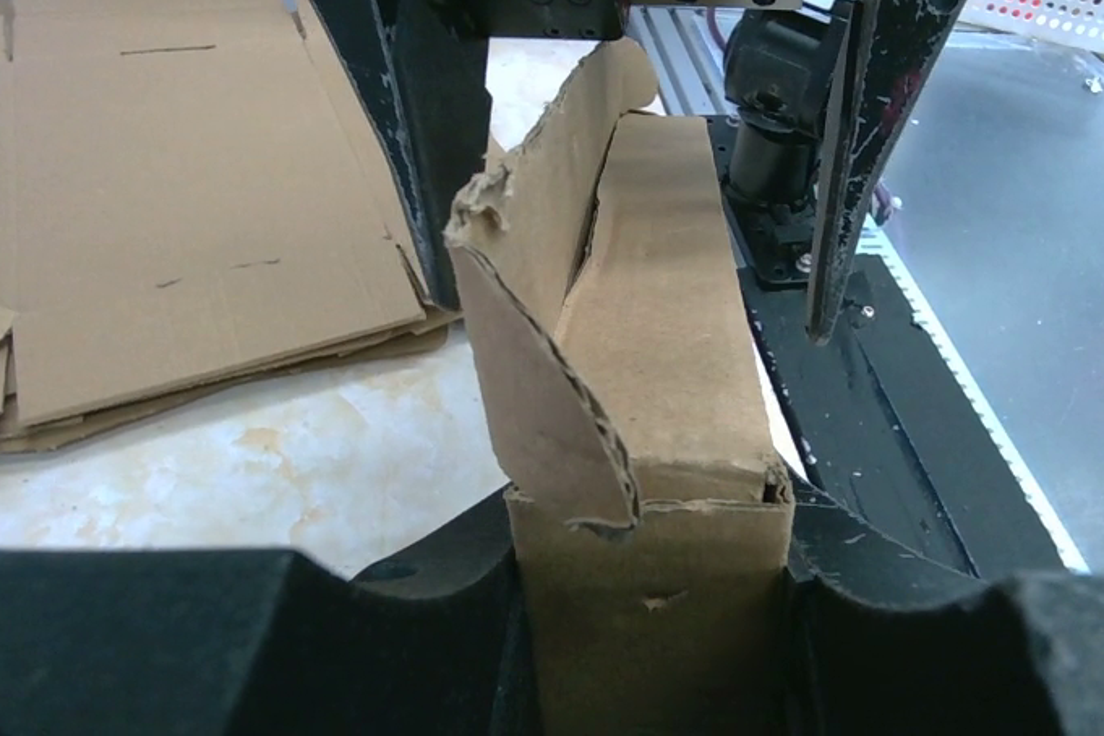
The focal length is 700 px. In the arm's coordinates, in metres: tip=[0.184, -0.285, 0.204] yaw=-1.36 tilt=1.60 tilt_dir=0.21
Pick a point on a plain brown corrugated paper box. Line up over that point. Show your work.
Plain brown corrugated paper box: pixel (592, 256)
Spot straight below the gripper: (658, 437)
Error right in the picture ≈ -0.015 m
Error up in the picture ≈ 0.009 m
Picture right, in the arm's axes = (cos(yaw), sin(yaw)) = (cos(-1.36), sin(-1.36)) = (0.209, -0.978)
Picture up, in the arm's axes = (-sin(yaw), cos(yaw)) = (0.978, 0.209)
Move = error right · picture right + error up · picture up = -0.015 · (0.209, -0.978) + 0.009 · (0.978, 0.209) = (0.006, 0.017) m
Target = tip + move = (0.184, -0.285) + (0.006, 0.017) = (0.190, -0.268) m
Length of the move = √(0.006² + 0.017²) = 0.018 m
Lined up to begin with (within 0.02 m)? 0.018 < 0.02, so yes
